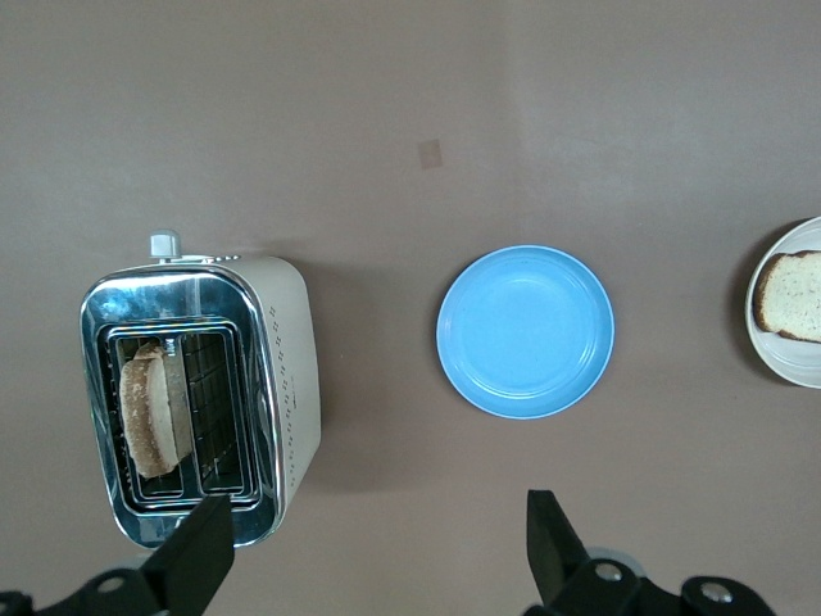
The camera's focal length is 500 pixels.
1. To reach the blue plate at (526, 330), which way would the toaster at (226, 320) need to slide across the image, right or left? Return JSON.
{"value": "right"}
2. Which way does the blue plate at (526, 330) need to move relative to the camera to reach the toaster at (226, 320), farther or closer? Return JSON.
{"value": "closer"}
